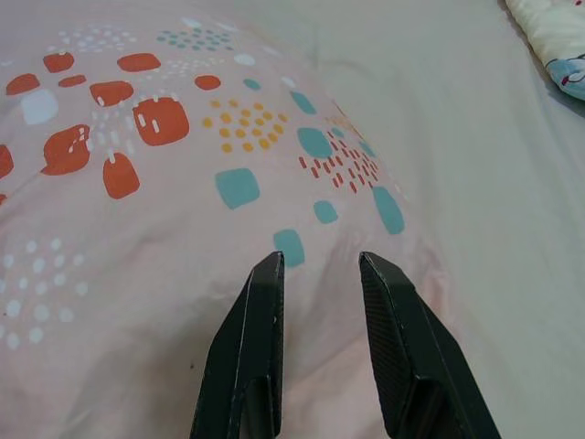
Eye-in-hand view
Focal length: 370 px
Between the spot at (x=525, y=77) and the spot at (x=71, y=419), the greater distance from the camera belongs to the spot at (x=525, y=77).
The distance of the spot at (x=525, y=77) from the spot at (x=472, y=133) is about 18 cm.
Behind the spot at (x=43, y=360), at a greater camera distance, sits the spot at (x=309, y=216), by 5 cm.
